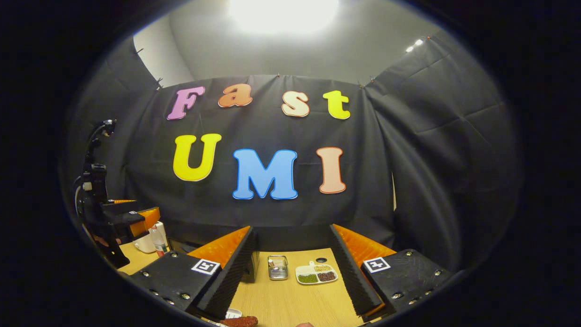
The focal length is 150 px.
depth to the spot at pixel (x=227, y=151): 81.5 cm.
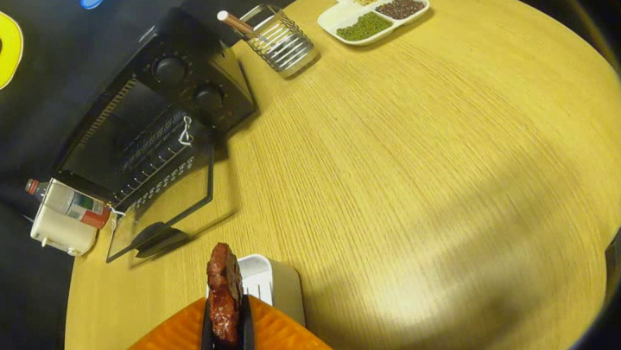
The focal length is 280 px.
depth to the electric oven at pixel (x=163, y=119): 43.8 cm.
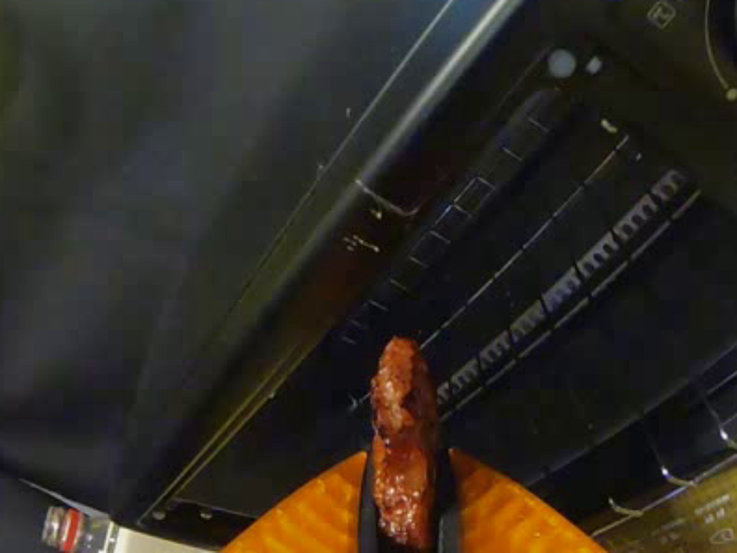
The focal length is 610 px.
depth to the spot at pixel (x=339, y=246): 11.9 cm.
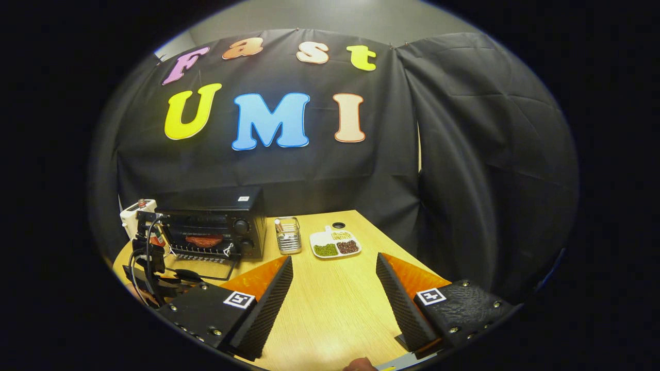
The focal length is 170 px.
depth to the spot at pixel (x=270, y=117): 63.7 cm.
